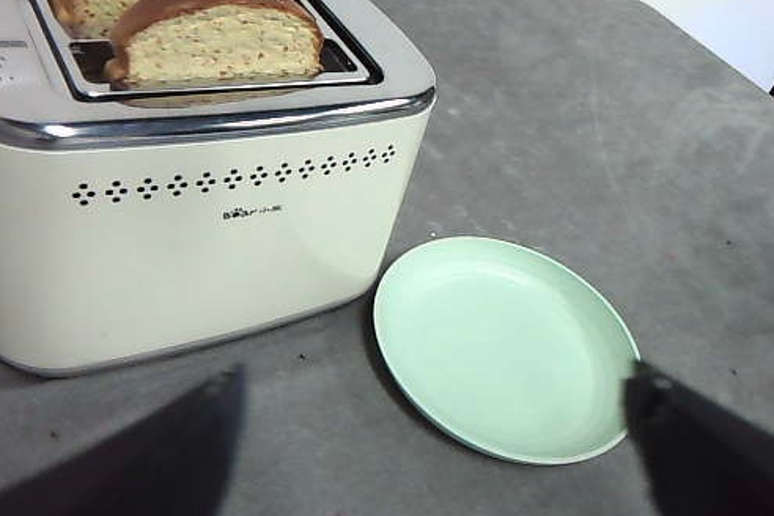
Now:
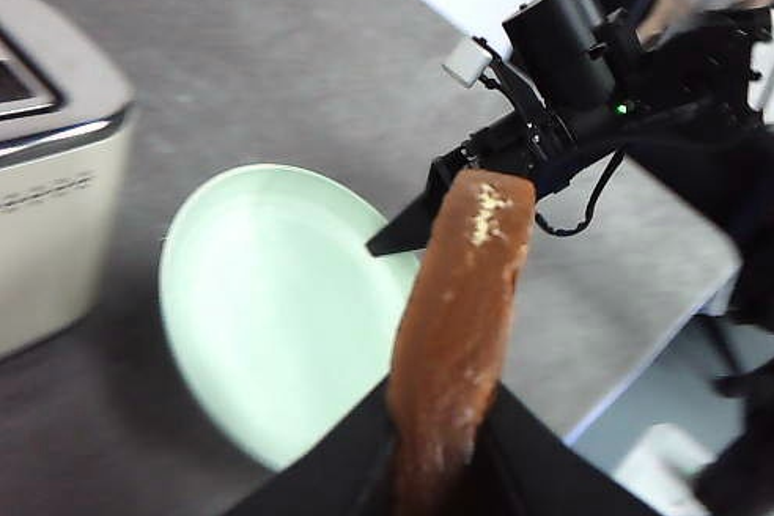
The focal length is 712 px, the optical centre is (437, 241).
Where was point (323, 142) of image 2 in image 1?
[581, 162]
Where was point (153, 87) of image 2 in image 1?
hidden
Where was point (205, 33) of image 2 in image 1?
[473, 56]
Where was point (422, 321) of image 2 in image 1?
moved
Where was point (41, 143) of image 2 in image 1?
[361, 111]
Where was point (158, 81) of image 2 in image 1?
hidden
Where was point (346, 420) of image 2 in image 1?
on the gripper
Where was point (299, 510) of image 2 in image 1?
on the gripper
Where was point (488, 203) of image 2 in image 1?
moved
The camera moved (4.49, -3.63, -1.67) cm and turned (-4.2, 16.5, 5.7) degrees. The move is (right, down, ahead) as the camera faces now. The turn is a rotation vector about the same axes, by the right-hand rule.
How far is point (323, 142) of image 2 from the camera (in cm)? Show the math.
Same point in image 1: (581, 162)
Lens distortion: small
With the camera's turn undone = (581, 162) rotated by (4.2, -16.5, -5.7) degrees = (363, 106)
Disparity in x = 363 − 323 = 40 px
Pixels from centre = 363 − 437 = -74 px
Depth = (focal length × move right − pixels from centre × move ahead) / disparity = (712 × 4.49 − (-74) × (-1.67)) / 40 = (3196.88 − 123.58) / 40 = 3073.3 / 40 = 76.8 cm
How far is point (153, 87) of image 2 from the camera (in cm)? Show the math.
Same point in image 1: hidden, so can't triangulate
Depth by eye ≈ 73.5 cm
